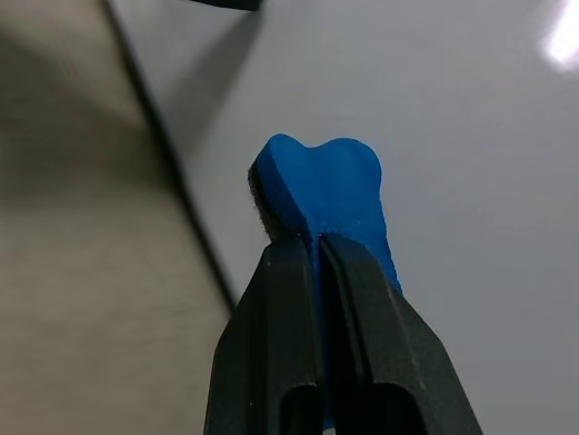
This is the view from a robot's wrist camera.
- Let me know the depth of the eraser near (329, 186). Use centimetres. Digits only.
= 11
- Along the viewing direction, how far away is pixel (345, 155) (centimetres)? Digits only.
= 13
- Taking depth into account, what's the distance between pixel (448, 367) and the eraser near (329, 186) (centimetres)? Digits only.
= 6
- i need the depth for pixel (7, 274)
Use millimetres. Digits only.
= 121
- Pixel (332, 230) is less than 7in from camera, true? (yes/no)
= yes
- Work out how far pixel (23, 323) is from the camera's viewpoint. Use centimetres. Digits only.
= 12
